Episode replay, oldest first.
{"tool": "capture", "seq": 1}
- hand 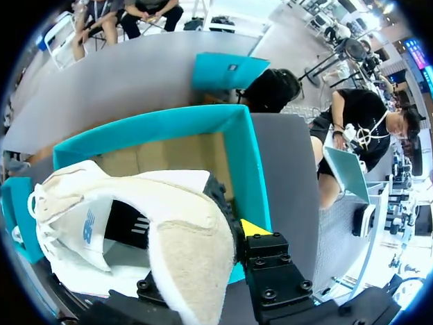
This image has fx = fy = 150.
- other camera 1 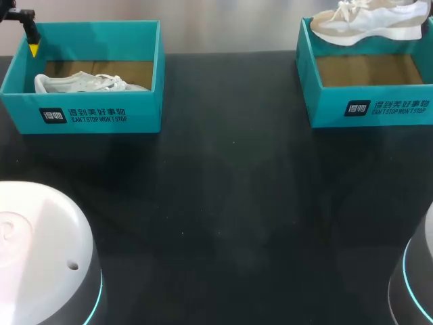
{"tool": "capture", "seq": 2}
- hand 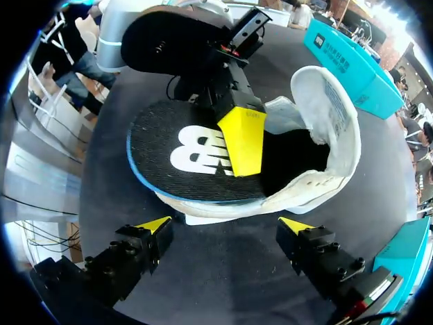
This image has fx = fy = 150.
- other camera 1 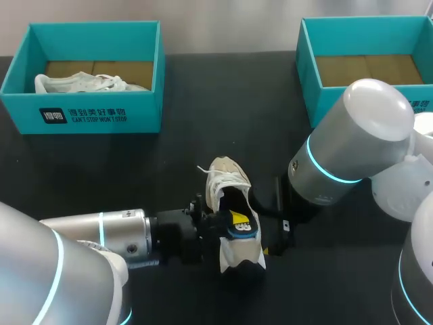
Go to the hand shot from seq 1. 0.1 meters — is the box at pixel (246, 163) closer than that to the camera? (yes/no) no
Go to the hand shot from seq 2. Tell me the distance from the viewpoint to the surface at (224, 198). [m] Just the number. 0.080
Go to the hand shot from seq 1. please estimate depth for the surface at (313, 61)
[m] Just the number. 1.712
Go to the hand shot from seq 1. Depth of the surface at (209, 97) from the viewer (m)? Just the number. 1.063
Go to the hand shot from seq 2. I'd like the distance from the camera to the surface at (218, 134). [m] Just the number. 0.091
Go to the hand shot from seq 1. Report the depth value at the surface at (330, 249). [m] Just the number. 1.404
